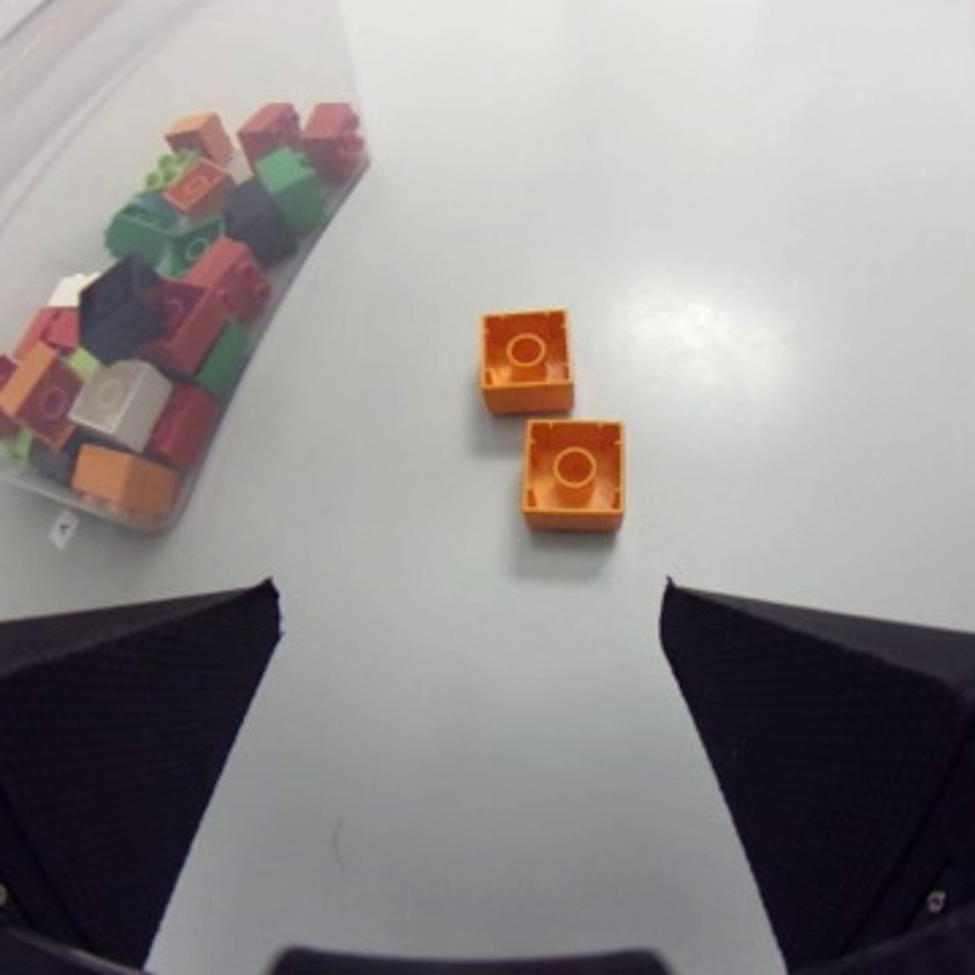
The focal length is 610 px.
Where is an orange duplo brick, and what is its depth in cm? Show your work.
Location: (575, 448)
Opposite edges: (572, 421), (572, 529)
Size in the image = 529 − 421 = 108 px
True size ≈ 3.6 cm
Distance = focal length × true size / size in the image = 610 × 3.6 / 108 = 20.3 cm
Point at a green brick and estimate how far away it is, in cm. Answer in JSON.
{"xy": [218, 375], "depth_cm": 23.7}
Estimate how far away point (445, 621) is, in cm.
20.0
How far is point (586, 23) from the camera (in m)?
0.34
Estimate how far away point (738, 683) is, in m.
0.08
